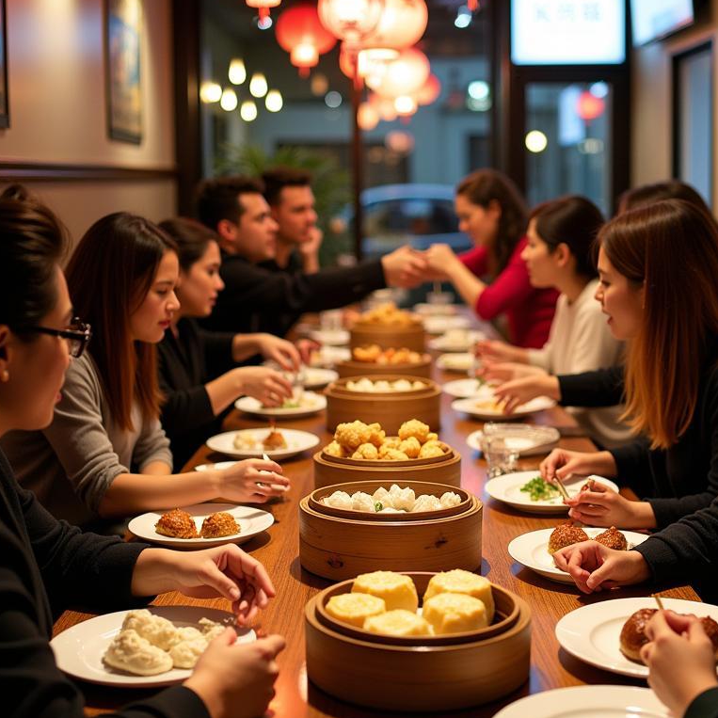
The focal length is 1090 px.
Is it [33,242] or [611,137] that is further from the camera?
[611,137]

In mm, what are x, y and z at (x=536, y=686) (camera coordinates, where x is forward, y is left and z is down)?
(1398, -227, 418)

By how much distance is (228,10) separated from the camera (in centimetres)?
862

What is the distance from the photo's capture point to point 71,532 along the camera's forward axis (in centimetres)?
179

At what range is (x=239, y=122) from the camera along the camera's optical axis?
403 inches

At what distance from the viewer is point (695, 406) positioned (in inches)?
87.7

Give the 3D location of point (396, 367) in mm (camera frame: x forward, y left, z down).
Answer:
(3534, -122, 27)

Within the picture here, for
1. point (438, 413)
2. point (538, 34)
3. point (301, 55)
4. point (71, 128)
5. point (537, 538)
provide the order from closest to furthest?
1. point (537, 538)
2. point (438, 413)
3. point (71, 128)
4. point (301, 55)
5. point (538, 34)

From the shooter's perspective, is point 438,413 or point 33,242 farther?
point 438,413

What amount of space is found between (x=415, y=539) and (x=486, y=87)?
708 centimetres

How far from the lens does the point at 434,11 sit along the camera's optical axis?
8800 mm

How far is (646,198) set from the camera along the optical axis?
391cm

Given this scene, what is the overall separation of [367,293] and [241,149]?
4234 millimetres

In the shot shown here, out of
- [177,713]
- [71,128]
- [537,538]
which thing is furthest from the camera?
[71,128]

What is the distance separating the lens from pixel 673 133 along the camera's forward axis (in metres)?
7.20

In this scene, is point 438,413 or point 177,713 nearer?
point 177,713

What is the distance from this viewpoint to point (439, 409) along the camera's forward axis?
10.5 ft

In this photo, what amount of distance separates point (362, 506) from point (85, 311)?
1042mm

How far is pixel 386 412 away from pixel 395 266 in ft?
6.11

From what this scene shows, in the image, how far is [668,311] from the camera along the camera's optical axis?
2.25 meters

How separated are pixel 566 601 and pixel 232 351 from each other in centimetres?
248

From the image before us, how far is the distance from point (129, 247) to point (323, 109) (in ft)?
26.8

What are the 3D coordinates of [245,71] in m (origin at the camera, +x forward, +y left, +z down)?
(9.34, 0.97, -2.46)
